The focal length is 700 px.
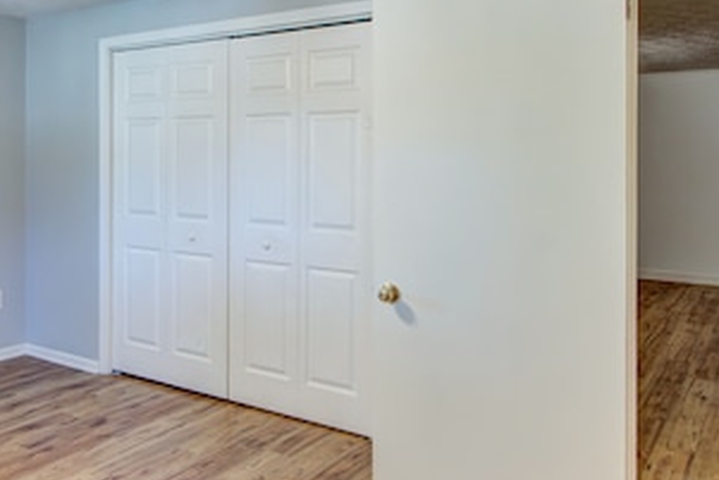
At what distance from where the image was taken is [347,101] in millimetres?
3483

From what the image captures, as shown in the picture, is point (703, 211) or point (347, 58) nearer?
point (347, 58)

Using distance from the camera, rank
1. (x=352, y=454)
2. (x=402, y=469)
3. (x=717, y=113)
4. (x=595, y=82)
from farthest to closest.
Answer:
(x=717, y=113) → (x=352, y=454) → (x=402, y=469) → (x=595, y=82)

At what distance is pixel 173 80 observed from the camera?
396 centimetres

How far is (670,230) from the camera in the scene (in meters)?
8.51

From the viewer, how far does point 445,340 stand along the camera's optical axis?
2371mm

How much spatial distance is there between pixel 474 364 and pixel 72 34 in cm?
334

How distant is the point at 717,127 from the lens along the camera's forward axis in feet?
26.9

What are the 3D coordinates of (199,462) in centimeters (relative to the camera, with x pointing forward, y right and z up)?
(316, -73, -99)

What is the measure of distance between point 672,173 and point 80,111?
6606mm

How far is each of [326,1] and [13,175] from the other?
2.49 meters

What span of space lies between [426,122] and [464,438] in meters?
1.01

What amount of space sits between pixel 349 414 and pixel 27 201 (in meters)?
2.62

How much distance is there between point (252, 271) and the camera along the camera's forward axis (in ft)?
12.6

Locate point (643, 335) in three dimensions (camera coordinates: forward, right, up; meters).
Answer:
(6.01, 2.11, -0.70)

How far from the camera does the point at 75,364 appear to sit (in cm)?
438

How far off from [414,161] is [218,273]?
193cm

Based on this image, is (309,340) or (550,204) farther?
(309,340)

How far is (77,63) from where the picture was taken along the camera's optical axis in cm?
421

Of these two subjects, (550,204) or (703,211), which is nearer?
(550,204)

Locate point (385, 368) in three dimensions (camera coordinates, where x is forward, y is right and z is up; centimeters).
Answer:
(247, 7, -43)

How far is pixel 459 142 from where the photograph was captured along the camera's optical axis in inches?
89.8

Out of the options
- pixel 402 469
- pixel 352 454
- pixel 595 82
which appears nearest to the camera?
pixel 595 82
